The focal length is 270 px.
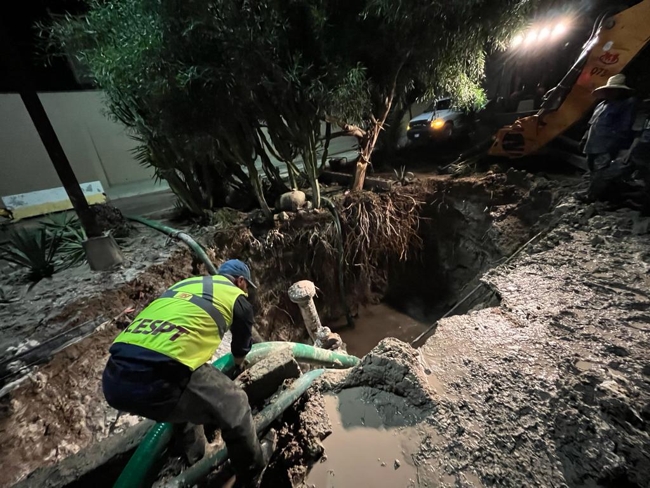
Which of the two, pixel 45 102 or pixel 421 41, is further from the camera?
pixel 45 102

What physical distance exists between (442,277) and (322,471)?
4290 mm

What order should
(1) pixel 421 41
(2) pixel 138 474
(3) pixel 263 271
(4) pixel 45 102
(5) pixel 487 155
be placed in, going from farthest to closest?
(4) pixel 45 102, (5) pixel 487 155, (3) pixel 263 271, (1) pixel 421 41, (2) pixel 138 474

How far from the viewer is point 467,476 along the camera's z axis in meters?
1.20

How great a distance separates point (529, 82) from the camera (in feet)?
16.2

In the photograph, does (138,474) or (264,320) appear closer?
(138,474)

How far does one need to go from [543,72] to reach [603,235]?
147 inches

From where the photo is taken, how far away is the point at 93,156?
7.23m

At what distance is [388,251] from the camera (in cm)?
478

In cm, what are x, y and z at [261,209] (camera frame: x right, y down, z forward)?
(-97, -53, 418)

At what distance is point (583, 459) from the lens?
3.71 feet

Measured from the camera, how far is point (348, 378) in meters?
1.73

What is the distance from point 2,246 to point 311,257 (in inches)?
168

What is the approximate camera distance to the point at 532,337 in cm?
175

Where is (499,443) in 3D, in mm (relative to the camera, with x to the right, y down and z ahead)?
(809, 924, 1261)

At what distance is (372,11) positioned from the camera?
8.98 ft

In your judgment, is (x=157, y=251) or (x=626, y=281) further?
(x=157, y=251)

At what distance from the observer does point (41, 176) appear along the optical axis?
644cm

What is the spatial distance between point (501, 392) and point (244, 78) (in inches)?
132

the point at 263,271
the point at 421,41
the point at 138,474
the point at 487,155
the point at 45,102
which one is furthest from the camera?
the point at 45,102

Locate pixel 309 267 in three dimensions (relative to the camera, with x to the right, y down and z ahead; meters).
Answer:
(-0.25, 0.38, 4.43)

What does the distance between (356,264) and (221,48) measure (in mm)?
3358

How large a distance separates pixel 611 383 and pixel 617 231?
196 centimetres
